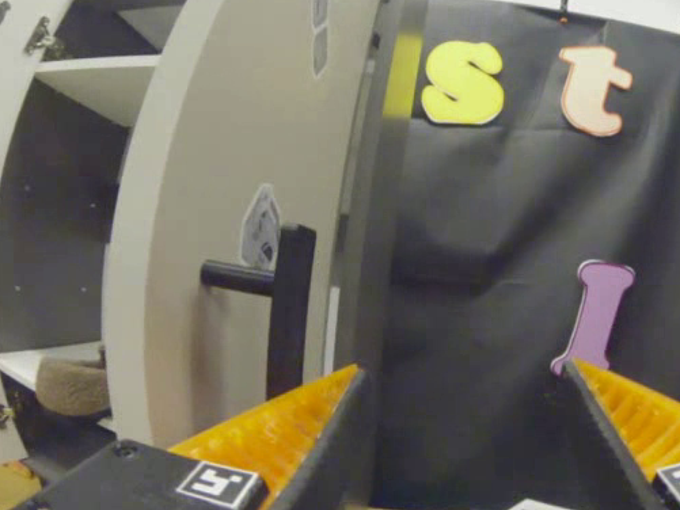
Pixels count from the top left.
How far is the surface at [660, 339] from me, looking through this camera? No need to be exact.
About 0.70 metres.
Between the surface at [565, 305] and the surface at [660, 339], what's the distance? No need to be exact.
About 0.24 metres.
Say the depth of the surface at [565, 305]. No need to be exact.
About 0.76 metres.
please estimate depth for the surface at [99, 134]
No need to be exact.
About 0.65 metres.
